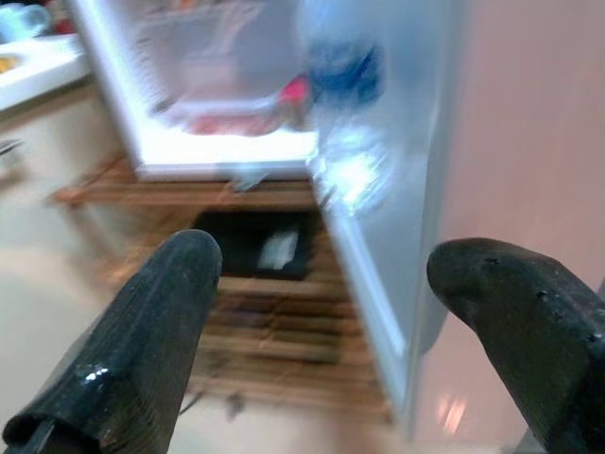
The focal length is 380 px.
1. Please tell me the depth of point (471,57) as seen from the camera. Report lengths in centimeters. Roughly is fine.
9 cm
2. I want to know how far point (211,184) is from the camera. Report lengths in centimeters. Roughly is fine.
58 cm
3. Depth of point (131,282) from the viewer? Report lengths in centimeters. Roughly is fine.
7 cm
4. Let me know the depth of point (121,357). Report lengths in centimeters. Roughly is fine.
6 cm
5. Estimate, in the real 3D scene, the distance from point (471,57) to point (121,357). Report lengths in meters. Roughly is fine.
0.09 m
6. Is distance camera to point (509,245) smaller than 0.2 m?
Yep
